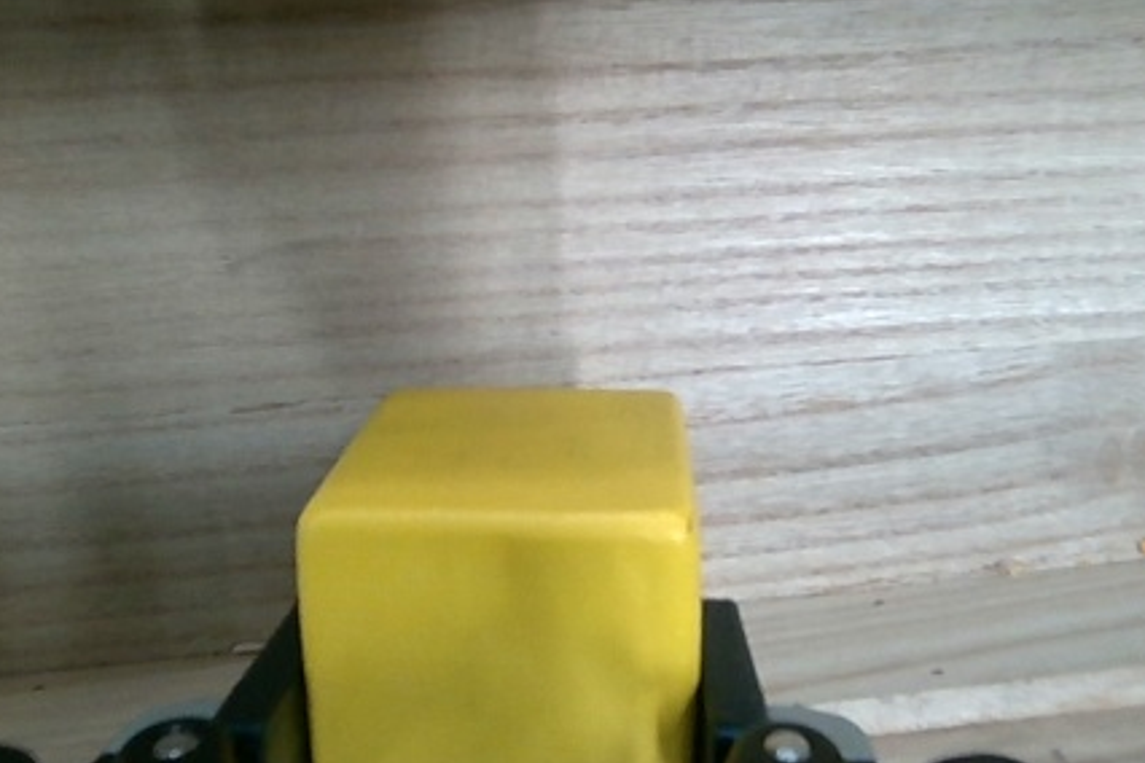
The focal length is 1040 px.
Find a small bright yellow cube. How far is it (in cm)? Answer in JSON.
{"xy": [495, 544], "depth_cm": 12.3}
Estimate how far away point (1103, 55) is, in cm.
21.4
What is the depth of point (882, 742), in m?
0.199
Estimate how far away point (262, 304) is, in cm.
21.2
